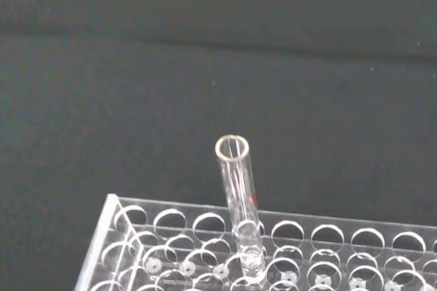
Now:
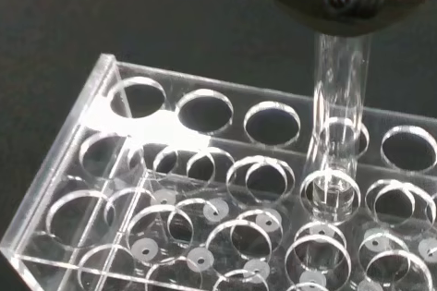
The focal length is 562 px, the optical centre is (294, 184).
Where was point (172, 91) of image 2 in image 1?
[151, 212]
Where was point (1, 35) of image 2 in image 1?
[35, 157]
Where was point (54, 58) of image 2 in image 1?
[73, 170]
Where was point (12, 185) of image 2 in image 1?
[57, 264]
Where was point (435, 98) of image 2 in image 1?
[330, 173]
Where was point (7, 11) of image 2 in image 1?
[36, 137]
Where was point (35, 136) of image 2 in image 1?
[67, 228]
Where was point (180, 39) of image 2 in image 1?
[157, 146]
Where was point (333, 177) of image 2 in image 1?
[247, 254]
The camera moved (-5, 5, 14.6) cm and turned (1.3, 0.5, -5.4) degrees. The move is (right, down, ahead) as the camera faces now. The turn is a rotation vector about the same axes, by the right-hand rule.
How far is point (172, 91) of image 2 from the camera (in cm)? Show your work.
Same point in image 1: (151, 212)
Lens distortion: small
Without the rotation = (151, 212) rotated by (-1.3, -0.5, 5.4) degrees = (143, 211)
Parallax in y = 211 - 91 = 120 px
Pixels from centre = 211 - 184 = 27 px
Depth = (focal length × move down - pixels from centre × move ahead) / parallax = (562 × 5 - 27 × 14.6) / 120 = (2810 - 394.2) / 120 = 2415.8 / 120 = 20.1 cm
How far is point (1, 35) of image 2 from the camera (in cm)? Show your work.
Same point in image 1: (35, 157)
Lens distortion: small
Without the rotation = (35, 157) rotated by (-1.3, -0.5, 5.4) degrees = (32, 145)
Parallax in y = 145 - 35 = 110 px
Pixels from centre = 145 - 184 = -39 px
Depth = (focal length × move down - pixels from centre × move ahead) / parallax = (562 × 5 - (-39) × 14.6) / 110 = (2810 - (-569.4)) / 110 = 3379.4 / 110 = 30.7 cm
